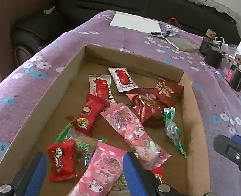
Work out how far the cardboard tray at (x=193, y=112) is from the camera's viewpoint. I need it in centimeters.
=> 24.4 cm, roughly.
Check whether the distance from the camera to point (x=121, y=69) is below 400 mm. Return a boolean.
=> true
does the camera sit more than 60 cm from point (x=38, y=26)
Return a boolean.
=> true
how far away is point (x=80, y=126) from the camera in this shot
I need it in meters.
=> Roughly 0.195 m.
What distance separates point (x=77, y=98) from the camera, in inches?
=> It's 9.8 in away.
